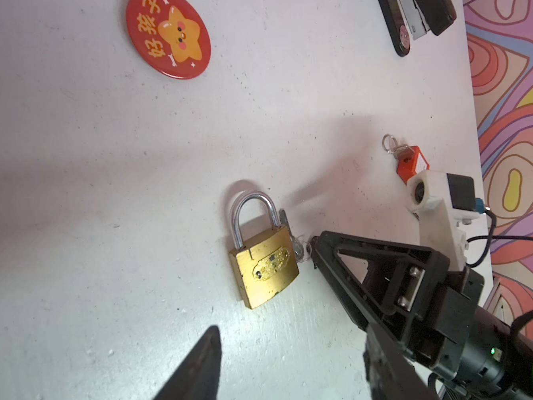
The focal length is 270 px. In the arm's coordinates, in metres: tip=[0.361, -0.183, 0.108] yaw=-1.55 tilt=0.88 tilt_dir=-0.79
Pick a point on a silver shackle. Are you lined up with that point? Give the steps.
Silver shackle: at (252, 195)
Where the gripper would land if it went straight down: (186, 289)
Error right in the image ~ 0.040 m
Error up in the image ~ 0.056 m
Image right, in the arm's axes = (cos(yaw), sin(yaw)) = (cos(-1.55), sin(-1.55)) = (0.021, -1.000)
Image up, in the arm's axes = (-sin(yaw), cos(yaw)) = (1.000, 0.021)
Move = error right * image right + error up * image up = 0.040 * (0.021, -1.000) + 0.056 * (1.000, 0.021) = (0.057, -0.039) m
Goal = tip + move = (0.361, -0.183) + (0.057, -0.039) = (0.418, -0.222) m
Distance to move = sqrt(0.057**2 + (-0.039)**2) = 0.069 m
Lined up (within 0.02 m)? 0.069 >= 0.02, so no
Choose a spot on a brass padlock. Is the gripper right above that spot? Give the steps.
Brass padlock: at (263, 261)
Where the gripper would land if it went straight down: (186, 289)
Error right in the image ~ 0.046 m
Error up in the image ~ 0.013 m
Image right, in the arm's axes = (cos(yaw), sin(yaw)) = (cos(-1.55), sin(-1.55)) = (0.021, -1.000)
Image up, in the arm's axes = (-sin(yaw), cos(yaw)) = (1.000, 0.021)
Move = error right * image right + error up * image up = 0.046 * (0.021, -1.000) + 0.013 * (1.000, 0.021) = (0.014, -0.046) m
Goal = tip + move = (0.361, -0.183) + (0.014, -0.046) = (0.375, -0.229) m
Distance to move = sqrt(0.014**2 + (-0.046)**2) = 0.048 m
Lined up (within 0.02 m)? 0.048 >= 0.02, so no
